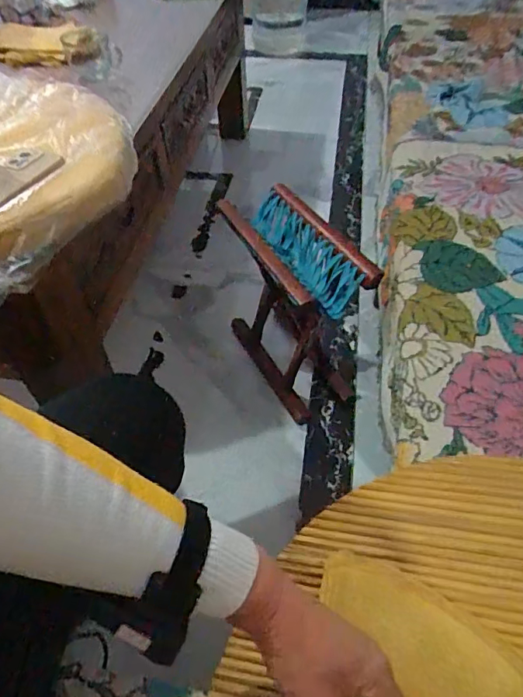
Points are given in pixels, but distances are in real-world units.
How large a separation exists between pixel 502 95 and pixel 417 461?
41.57 inches

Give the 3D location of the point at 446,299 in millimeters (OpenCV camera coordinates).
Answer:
(283, -75, 754)

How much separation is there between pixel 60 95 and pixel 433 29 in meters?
1.283

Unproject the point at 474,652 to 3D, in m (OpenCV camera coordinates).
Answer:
(0.177, 0.252, 0.409)

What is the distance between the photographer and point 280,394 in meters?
1.106

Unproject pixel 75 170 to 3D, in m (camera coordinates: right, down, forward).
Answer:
(-0.253, -0.242, 0.670)

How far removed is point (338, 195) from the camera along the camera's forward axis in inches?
60.98

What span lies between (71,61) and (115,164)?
1.744 feet

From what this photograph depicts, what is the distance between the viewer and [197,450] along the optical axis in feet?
3.441

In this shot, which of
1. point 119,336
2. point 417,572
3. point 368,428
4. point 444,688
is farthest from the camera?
point 119,336

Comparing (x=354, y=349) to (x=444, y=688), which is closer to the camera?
(x=444, y=688)

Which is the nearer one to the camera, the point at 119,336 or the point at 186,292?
the point at 119,336

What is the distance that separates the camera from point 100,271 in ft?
2.433

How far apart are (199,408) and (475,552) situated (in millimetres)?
733

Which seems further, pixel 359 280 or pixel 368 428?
pixel 368 428

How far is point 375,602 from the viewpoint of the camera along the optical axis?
0.436m

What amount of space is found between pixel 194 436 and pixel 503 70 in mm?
1224

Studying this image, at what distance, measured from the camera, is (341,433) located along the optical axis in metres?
1.038

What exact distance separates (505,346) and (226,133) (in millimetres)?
1753

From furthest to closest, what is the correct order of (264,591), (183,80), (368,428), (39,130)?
(183,80) > (368,428) > (39,130) > (264,591)

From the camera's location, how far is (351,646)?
0.344 m

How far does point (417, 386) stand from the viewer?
2.107 ft

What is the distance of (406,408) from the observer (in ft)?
2.066
